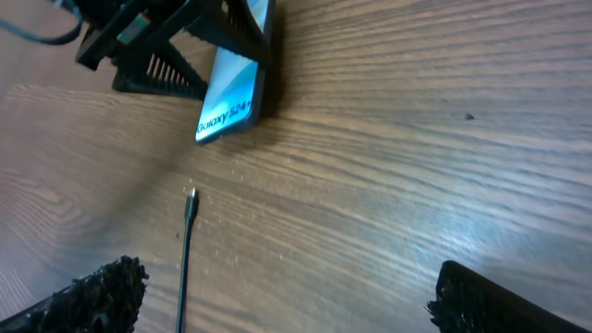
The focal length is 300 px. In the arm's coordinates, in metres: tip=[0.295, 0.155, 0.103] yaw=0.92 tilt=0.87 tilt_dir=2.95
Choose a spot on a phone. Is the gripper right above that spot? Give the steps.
Phone: pixel (231, 109)
Spot straight below the gripper: (376, 271)
Gap right in the picture ≈ -0.093 m
Gap up in the picture ≈ 0.119 m
Picture right, in the arm's axes = (cos(yaw), sin(yaw)) = (cos(0.92), sin(0.92)) = (0.606, 0.796)
Picture up, in the arm's axes = (-sin(yaw), cos(yaw)) = (-0.796, 0.606)
Move = gap right × picture right + gap up × picture up = -0.093 × (0.606, 0.796) + 0.119 × (-0.796, 0.606) = (-0.151, -0.002) m
Target = tip + move = (0.295, 0.155) + (-0.151, -0.002) = (0.144, 0.153) m
Distance to move = √((-0.151)² + (-0.002)²) = 0.151 m
Lined up (within 0.02 m)? 0.151 ≥ 0.02, so no
